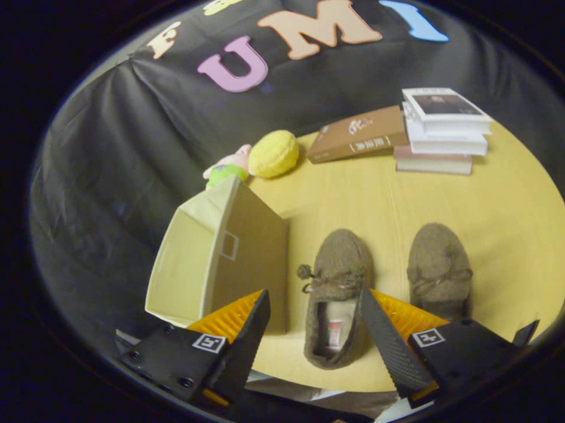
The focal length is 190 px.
Input: What's the range from the camera to pixel 380,184? In centimeters, please. Answer in JSON.
Output: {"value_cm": 35.3}
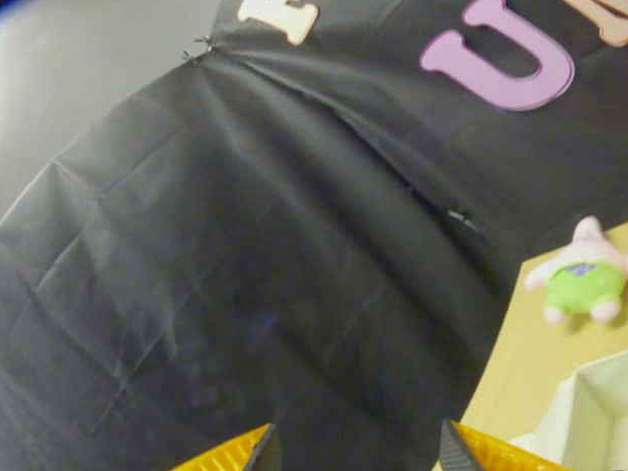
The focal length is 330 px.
Input: What's the range from the camera to pixel 370,330? In centimeters, please. Answer in JSON.
Output: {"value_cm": 82.8}
